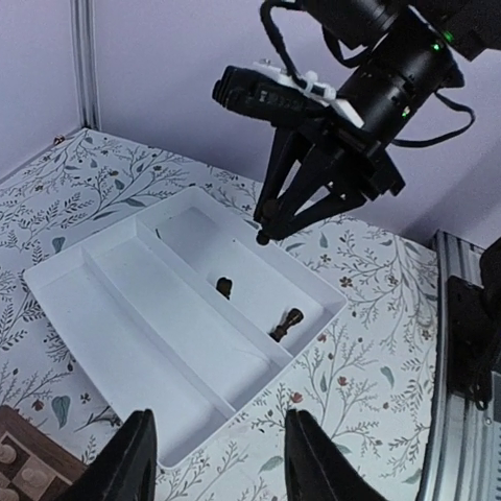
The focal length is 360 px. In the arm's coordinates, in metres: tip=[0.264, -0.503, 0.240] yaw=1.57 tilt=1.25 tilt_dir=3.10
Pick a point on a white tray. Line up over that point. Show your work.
White tray: pixel (130, 300)
Where the gripper would land: (190, 498)
Offset right in the picture ≈ -0.077 m
Offset up in the picture ≈ 0.209 m
Picture right, in the arm's axes = (cos(yaw), sin(yaw)) = (cos(1.57), sin(1.57)) = (0.001, 1.000)
Picture up, in the arm's axes = (-sin(yaw), cos(yaw)) = (-1.000, 0.001)
Move = offset right × picture right + offset up × picture up = -0.077 × (0.001, 1.000) + 0.209 × (-1.000, 0.001) = (-0.209, -0.077) m
Goal = tip + move = (0.264, -0.503) + (-0.209, -0.077) = (0.055, -0.580) m
Distance to move = √((-0.209)² + (-0.077)²) = 0.223 m
Already lined up (within 0.02 m)? 0.223 ≥ 0.02, so no
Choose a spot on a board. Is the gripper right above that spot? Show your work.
Board: pixel (38, 453)
Where the gripper would land: (190, 498)
Offset right in the picture ≈ -0.132 m
Offset up in the picture ≈ 0.019 m
Picture right, in the arm's axes = (cos(yaw), sin(yaw)) = (cos(1.57), sin(1.57)) = (0.001, 1.000)
Picture up, in the arm's axes = (-sin(yaw), cos(yaw)) = (-1.000, 0.001)
Move = offset right × picture right + offset up × picture up = -0.132 × (0.001, 1.000) + 0.019 × (-1.000, 0.001) = (-0.019, -0.132) m
Goal = tip + move = (0.264, -0.503) + (-0.019, -0.132) = (0.245, -0.635) m
Distance to move = √((-0.019)² + (-0.132)²) = 0.133 m
Lined up (within 0.02 m)? 0.133 ≥ 0.02, so no
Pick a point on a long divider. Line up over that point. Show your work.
Long divider: pixel (223, 406)
Where the gripper would land: (190, 498)
Offset right in the picture ≈ 0.027 m
Offset up in the picture ≈ 0.085 m
Picture right, in the arm's axes = (cos(yaw), sin(yaw)) = (cos(1.57), sin(1.57)) = (0.001, 1.000)
Picture up, in the arm's axes = (-sin(yaw), cos(yaw)) = (-1.000, 0.001)
Move = offset right × picture right + offset up × picture up = 0.027 × (0.001, 1.000) + 0.085 × (-1.000, 0.001) = (-0.085, 0.027) m
Goal = tip + move = (0.264, -0.503) + (-0.085, 0.027) = (0.179, -0.476) m
Distance to move = √((-0.085)² + 0.027²) = 0.089 m
Already lined up (within 0.02 m)? 0.089 ≥ 0.02, so no
